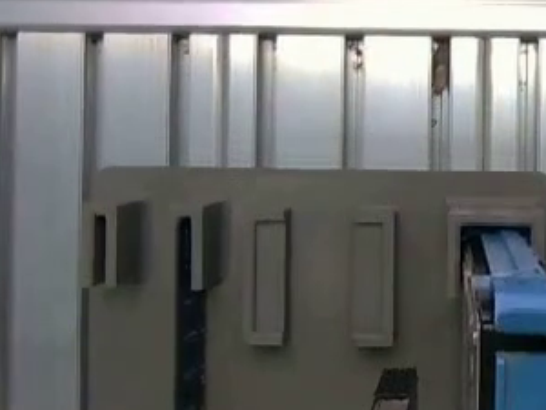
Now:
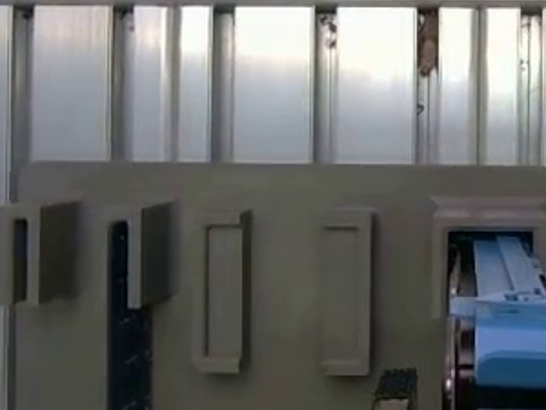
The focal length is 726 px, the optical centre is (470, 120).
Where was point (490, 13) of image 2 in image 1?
[494, 42]
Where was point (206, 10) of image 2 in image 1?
[251, 37]
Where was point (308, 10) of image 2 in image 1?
[338, 38]
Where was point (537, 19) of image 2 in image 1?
[534, 46]
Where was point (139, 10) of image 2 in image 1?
[194, 37]
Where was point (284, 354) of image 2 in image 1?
[319, 330]
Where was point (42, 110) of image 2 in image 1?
[110, 122]
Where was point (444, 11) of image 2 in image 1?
[455, 40]
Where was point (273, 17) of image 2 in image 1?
[309, 44]
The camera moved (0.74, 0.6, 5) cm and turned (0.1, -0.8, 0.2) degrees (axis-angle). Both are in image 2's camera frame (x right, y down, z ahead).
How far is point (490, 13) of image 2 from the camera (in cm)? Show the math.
In image 1: (494, 42)
Lens distortion: small
Without the rotation = (494, 42) rotated by (-0.1, 0.8, -0.2) degrees = (504, 43)
Shift in y = 43 - 13 = 30 px
Pixels from centre = 43 - 120 = -77 px
Depth = (focal length * move down - pixels from centre * move ahead) / shift = (726 * 0.6 - (-77) * 5) / 30 = (435.6 - (-385)) / 30 = 820.6 / 30 = 27.4 cm
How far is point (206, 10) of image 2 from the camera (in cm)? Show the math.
In image 1: (251, 37)
Lens distortion: small
Without the rotation = (251, 37) rotated by (-0.1, 0.8, -0.2) degrees = (262, 39)
Shift in x = 262 - 206 = 56 px
Pixels from centre = 262 - 470 = -208 px
Depth = (focal length * move right - pixels from centre * move ahead) / shift = (726 * 0.74 - (-208) * 5) / 56 = (537.24 - (-1040)) / 56 = 1577.24 / 56 = 28.2 cm
